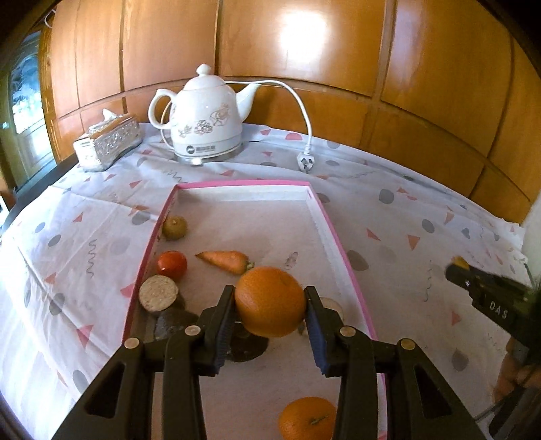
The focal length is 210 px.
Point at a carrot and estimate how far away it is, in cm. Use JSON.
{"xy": [224, 260], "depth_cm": 18.6}
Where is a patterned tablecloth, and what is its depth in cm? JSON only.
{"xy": [388, 217], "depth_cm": 29.0}
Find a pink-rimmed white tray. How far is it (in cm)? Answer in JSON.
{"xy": [243, 183], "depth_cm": 26.6}
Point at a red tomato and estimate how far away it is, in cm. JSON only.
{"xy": [171, 265], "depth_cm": 17.0}
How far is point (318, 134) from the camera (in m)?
0.439
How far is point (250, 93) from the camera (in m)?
0.326
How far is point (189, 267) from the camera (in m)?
0.194
